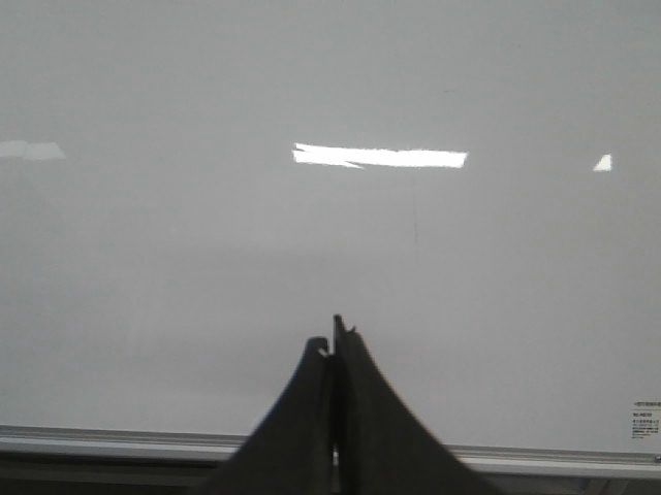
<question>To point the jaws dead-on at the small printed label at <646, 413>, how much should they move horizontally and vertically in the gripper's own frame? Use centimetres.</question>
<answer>23.0cm to the right and 18.4cm down.</answer>
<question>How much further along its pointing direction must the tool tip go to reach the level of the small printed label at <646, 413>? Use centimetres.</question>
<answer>Still 21.1cm.</answer>
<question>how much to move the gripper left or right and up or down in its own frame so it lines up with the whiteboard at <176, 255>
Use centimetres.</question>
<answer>It's 11.4cm to the left and 7.2cm down.</answer>
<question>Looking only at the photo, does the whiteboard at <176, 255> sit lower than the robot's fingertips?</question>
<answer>No.</answer>
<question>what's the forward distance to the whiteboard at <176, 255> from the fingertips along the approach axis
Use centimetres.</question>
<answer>About 24.1cm, forward only.</answer>
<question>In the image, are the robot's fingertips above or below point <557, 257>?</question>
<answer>The robot's fingertips appear below point <557, 257> in the image.</answer>
